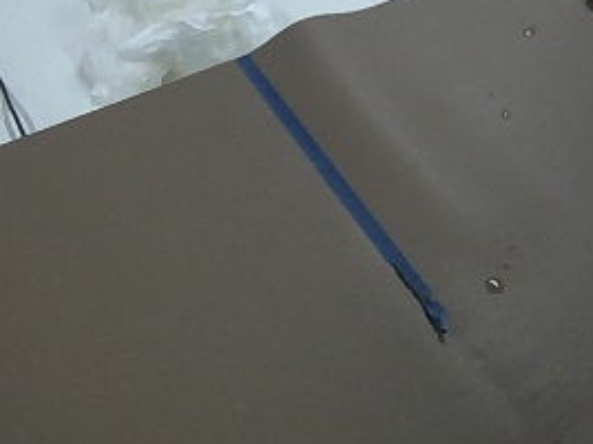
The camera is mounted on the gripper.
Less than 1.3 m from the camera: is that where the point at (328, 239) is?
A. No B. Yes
B
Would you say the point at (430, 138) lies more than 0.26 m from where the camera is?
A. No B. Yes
B
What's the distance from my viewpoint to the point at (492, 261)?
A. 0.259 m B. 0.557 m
B
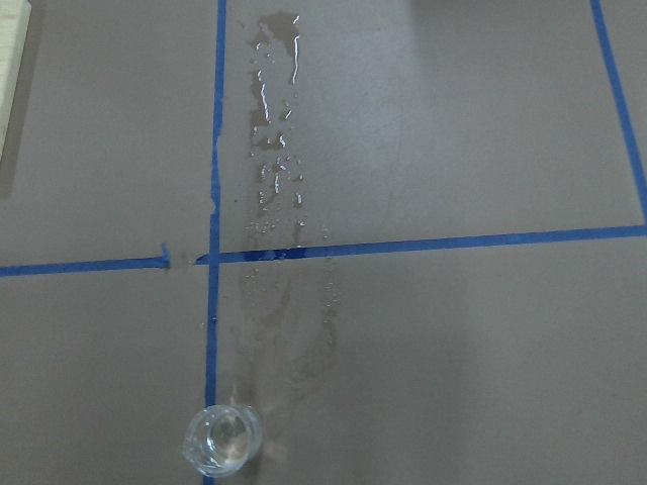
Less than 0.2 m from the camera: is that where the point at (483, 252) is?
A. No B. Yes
A
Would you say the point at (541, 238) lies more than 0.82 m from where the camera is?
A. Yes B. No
B
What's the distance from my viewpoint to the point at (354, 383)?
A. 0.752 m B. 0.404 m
B
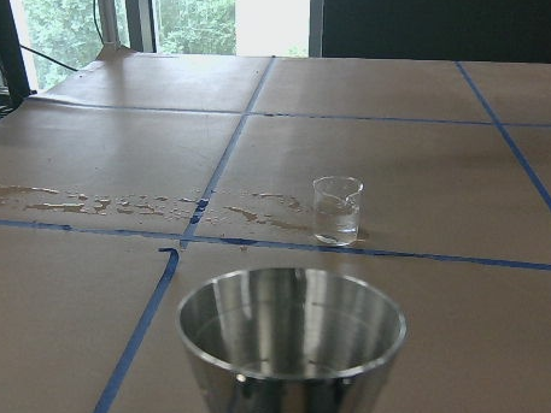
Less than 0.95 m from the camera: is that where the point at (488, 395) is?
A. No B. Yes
B
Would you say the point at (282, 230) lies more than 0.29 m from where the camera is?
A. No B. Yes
B
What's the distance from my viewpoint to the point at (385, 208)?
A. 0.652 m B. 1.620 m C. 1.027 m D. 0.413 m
A
